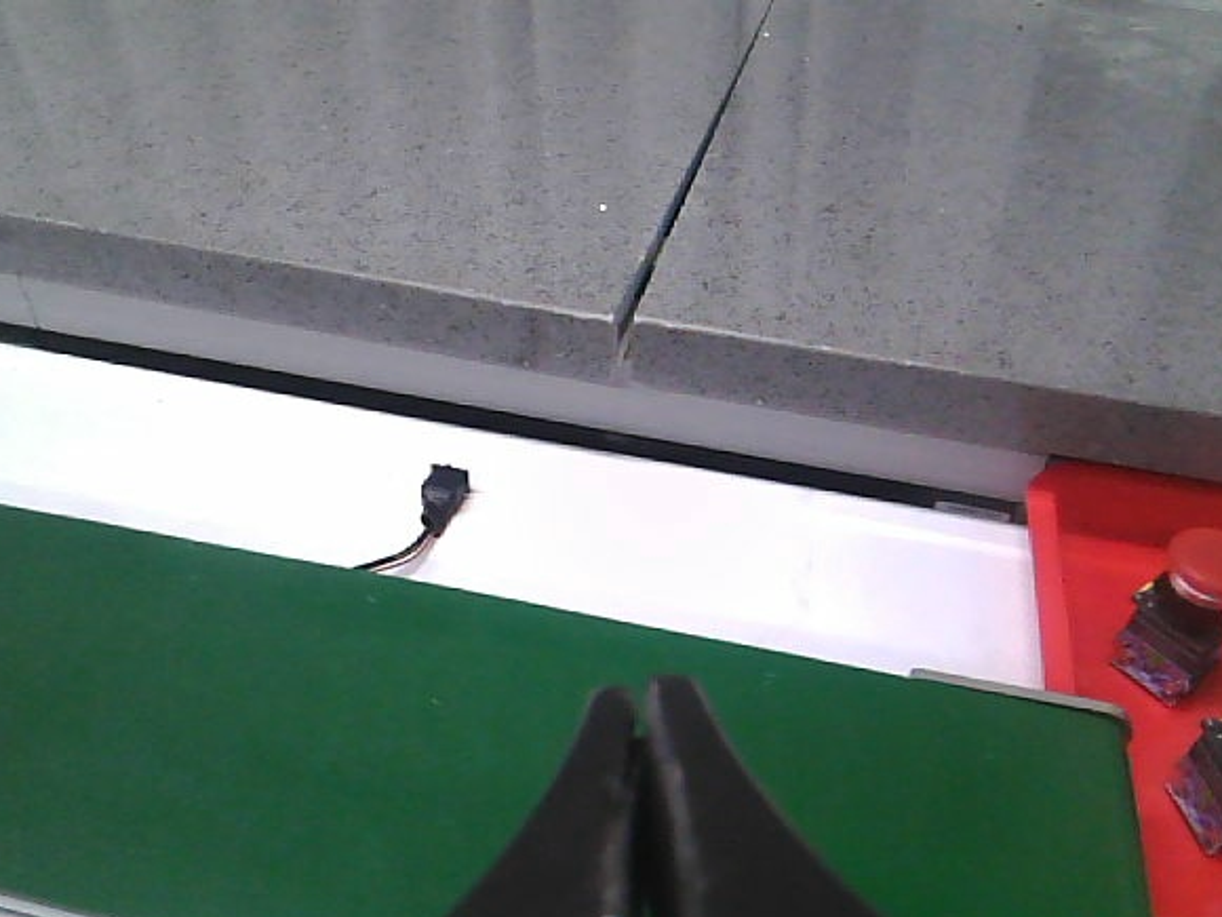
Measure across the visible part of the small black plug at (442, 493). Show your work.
Physical size ≈ 3.6 cm
Opposite edges: (424, 526), (457, 468)
Size in pixels = √((457 - 424)² + (526 - 468)²) = 67 px
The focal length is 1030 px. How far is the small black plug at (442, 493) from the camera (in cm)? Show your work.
Depth = focal length × physical size / size in pixels = 1030 × 3.6 / 67 = 55.3 cm
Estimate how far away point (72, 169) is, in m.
0.593
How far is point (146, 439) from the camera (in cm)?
57.2
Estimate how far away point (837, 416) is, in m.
0.520
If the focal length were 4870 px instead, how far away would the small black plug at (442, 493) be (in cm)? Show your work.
Depth = focal length × physical size / size in pixels = 4870 × 3.6 / 67 = 261.7 cm
